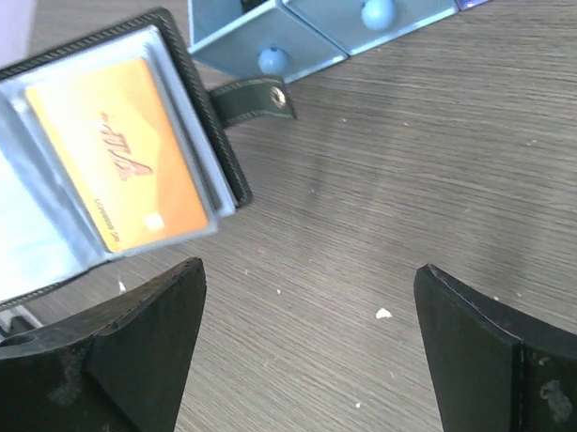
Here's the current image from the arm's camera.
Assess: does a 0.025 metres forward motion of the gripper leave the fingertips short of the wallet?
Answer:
yes
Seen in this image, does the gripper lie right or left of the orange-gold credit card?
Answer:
right
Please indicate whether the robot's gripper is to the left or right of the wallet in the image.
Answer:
right
